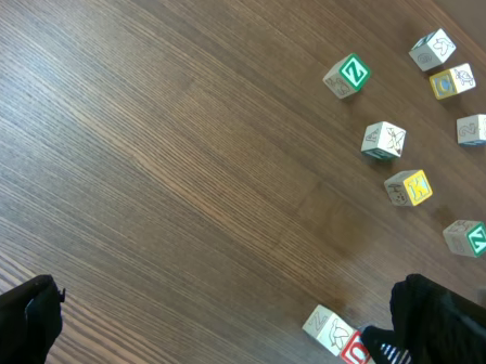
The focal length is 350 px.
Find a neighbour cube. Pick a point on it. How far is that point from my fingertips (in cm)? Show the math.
Where the fingertips would meet: pixel (227, 294), depth: about 9.5 cm
Neighbour cube: pixel (432, 50), depth: about 39.2 cm
Forward = object depth - fingertip depth = 39.2 - 9.5 = 29.7 cm
Right of the fingertips: about 22.7 cm
Down from the fingertips: about -16.9 cm
Total distance = sqrt(forward^2 + right^2 + down^2) = sqrt(29.7^2 + 22.7^2 + (-16.9)^2) = 41.0 cm
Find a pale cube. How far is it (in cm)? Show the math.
Pixel: (384, 138)
Edge pixels: (379, 159), (389, 122)
Apparent size = sqrt((389 - 379)^2 + (159 - 122)^2) = 38 px
Physical size: about 4.0 cm
Distance from the camera = focal length * physical size / apparent size = 350 * 4.0 / 38 = 36.8 cm
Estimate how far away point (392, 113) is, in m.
0.404
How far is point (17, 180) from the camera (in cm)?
29.3
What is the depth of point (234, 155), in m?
0.347
